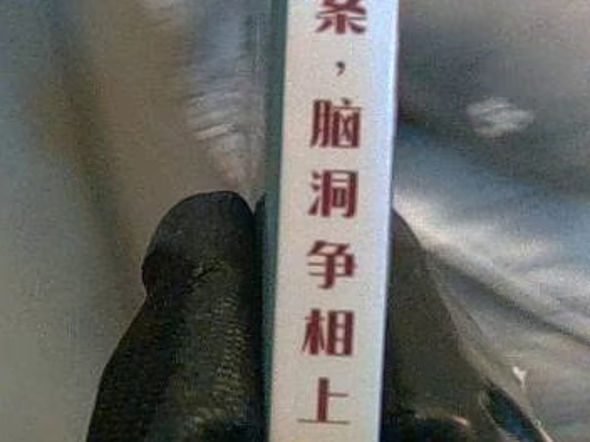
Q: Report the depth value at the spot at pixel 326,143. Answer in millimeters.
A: 63 millimeters
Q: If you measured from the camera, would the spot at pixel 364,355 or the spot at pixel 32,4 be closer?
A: The spot at pixel 364,355
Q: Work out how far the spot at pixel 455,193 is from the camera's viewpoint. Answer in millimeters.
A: 475 millimeters
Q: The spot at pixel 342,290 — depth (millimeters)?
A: 63 millimeters
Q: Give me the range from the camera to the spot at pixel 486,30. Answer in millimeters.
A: 395 millimeters
